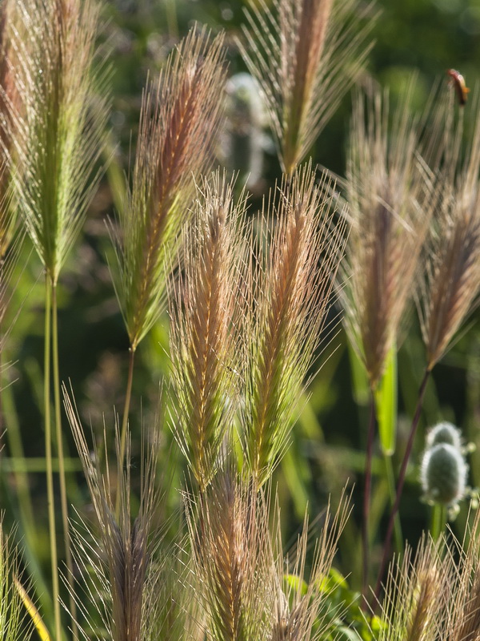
1. How wide is the green seed head @ (443,474), so I know how far to open the claw in millimetres? Return JSON.
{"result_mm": 13}
2. Tell me the distance between the camera and the purple-tinged stem @ (401,481). Answer in millimetres. Return JSON.
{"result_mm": 344}
3. How long is the dry grass spikelet @ (287,312) in reality in millimetres? Return JSON.
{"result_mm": 73}
